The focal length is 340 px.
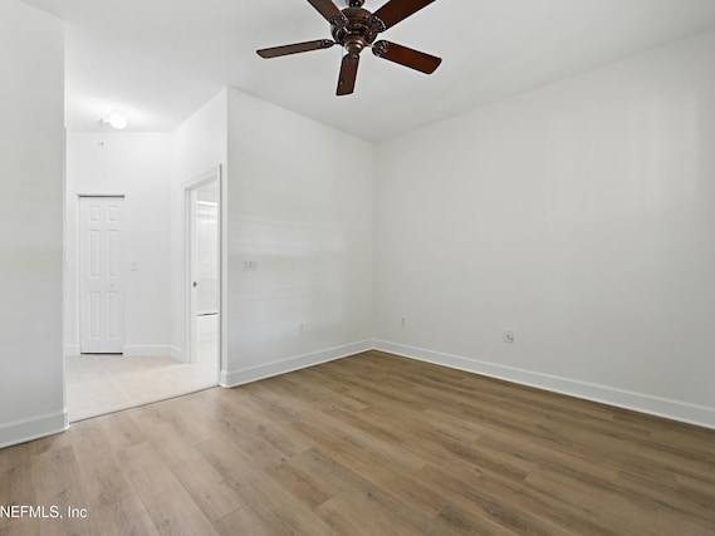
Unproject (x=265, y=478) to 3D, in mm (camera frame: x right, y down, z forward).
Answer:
(-503, 1154, 1838)

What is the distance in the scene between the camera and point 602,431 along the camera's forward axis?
240 cm

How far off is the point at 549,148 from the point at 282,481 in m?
3.46

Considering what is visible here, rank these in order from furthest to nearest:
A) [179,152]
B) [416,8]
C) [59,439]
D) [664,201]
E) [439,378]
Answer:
[179,152], [439,378], [664,201], [59,439], [416,8]

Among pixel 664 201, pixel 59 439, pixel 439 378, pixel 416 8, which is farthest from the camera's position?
pixel 439 378

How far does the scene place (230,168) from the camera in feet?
10.5

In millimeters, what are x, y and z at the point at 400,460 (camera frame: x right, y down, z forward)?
(255, 1155, 2034)

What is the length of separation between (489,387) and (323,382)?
1600 millimetres

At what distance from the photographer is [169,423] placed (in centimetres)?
246

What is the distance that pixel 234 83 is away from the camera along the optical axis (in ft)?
10.2

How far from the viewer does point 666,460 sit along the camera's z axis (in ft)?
6.77

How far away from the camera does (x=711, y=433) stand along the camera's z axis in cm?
238

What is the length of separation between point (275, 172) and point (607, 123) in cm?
306

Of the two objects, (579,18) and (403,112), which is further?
(403,112)

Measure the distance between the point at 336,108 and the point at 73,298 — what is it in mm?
4022

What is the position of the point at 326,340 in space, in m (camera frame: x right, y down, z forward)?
(-0.39, 0.89, 4.10)

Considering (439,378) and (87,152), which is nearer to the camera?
(439,378)

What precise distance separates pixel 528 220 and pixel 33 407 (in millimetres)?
4226

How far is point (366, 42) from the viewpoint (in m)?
2.04

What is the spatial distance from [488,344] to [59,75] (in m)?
4.26

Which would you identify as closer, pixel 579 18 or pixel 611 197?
pixel 579 18

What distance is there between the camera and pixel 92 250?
14.1ft

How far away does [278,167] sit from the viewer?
3.59 m
